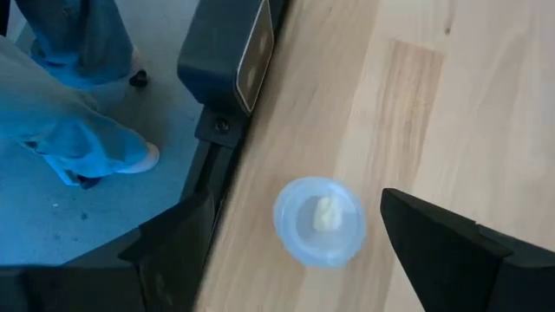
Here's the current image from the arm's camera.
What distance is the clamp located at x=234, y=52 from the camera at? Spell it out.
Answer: four inches
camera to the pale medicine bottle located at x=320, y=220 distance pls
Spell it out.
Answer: four inches
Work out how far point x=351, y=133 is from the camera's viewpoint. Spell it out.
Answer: six inches
